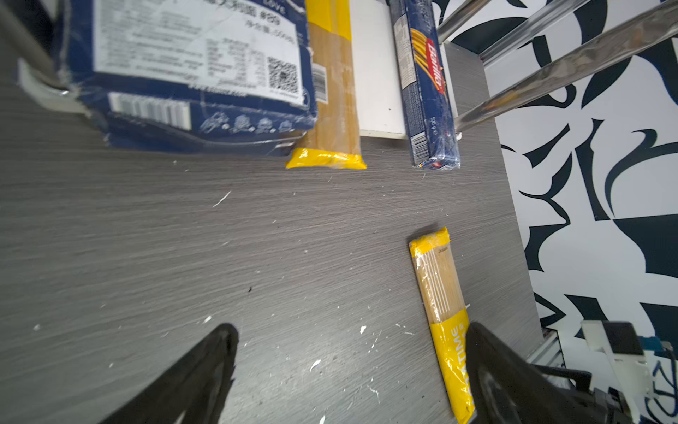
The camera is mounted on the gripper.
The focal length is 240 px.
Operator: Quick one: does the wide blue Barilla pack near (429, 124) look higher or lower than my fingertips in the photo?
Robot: higher
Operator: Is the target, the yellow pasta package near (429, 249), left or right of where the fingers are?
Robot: right
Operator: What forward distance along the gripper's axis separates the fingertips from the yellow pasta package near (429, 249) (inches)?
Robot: approx. 10.1 inches
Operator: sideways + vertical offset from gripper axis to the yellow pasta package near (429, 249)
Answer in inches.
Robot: 5.5 inches to the right; 6.0 inches down
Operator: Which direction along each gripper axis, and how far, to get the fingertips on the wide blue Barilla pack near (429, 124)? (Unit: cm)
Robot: 11.5 centimetres to the right; 3.2 centimetres up; 27.5 centimetres forward
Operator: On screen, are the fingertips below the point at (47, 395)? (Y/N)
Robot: N
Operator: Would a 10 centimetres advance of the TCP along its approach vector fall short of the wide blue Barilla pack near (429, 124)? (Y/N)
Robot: Y
